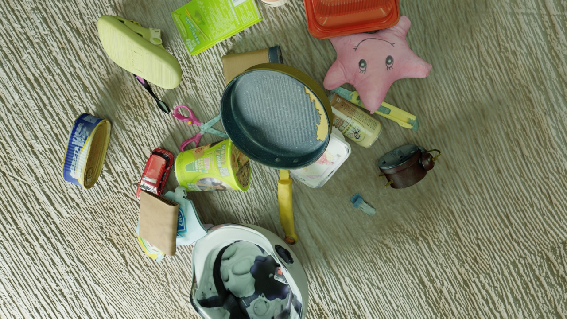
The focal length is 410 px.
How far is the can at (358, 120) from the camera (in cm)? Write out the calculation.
Edges: (328, 100), (380, 134)
Physical size parallel to the image plane ~ 11.8 cm
Size in pixels = sqrt((380 - 328)**2 + (134 - 100)**2) = 62 px
Distance = focal length * physical size / size in pixels = 410 * 11.8 / 62 = 78.0 cm
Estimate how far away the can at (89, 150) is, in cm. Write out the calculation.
Edges: (95, 116), (76, 185)
Physical size parallel to the image plane ~ 14.2 cm
Size in pixels = sqrt((95 - 76)**2 + (185 - 116)**2) = 72 px
Distance = focal length * physical size / size in pixels = 410 * 14.2 / 72 = 80.9 cm
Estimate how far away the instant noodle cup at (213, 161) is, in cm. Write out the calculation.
Edges: (174, 164), (250, 164)
Physical size parallel to the image plane ~ 14.7 cm
Size in pixels = 250 - 174 = 76 px
Distance = focal length * physical size / size in pixels = 410 * 14.7 / 76 = 79.3 cm
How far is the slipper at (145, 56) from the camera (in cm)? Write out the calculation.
Edges: (97, 26), (181, 70)
Physical size parallel to the image plane ~ 17.8 cm
Size in pixels = sqrt((181 - 97)**2 + (70 - 26)**2) = 95 px
Distance = focal length * physical size / size in pixels = 410 * 17.8 / 95 = 76.8 cm
